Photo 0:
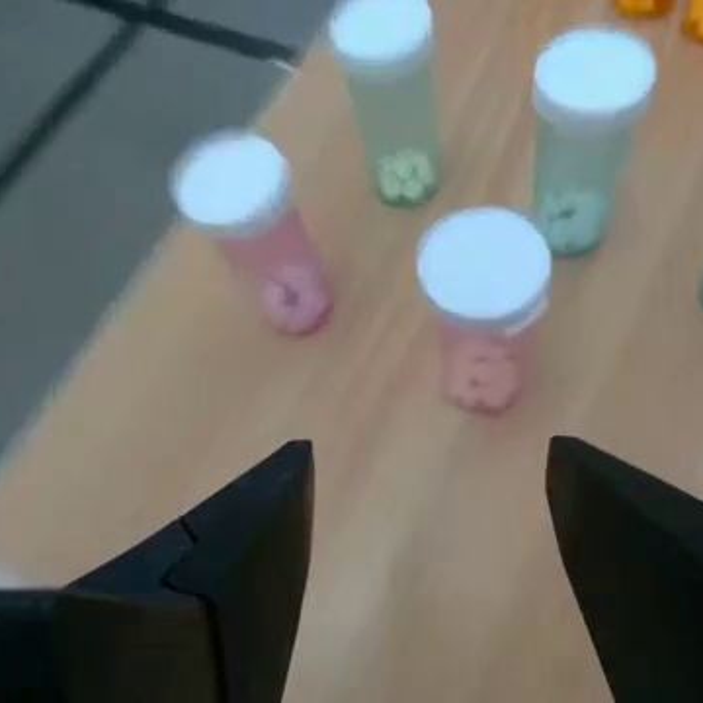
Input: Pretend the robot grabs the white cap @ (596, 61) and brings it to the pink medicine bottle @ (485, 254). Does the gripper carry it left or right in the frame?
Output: Left
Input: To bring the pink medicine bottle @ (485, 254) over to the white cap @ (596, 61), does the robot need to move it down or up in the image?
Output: Up
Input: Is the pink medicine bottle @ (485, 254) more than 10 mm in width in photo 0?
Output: Yes
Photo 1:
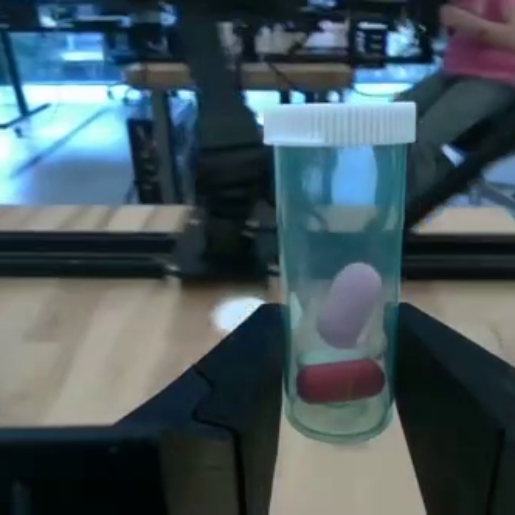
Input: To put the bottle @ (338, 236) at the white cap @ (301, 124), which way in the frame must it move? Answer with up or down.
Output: Up
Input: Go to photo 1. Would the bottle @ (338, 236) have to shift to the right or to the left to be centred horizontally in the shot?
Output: Left
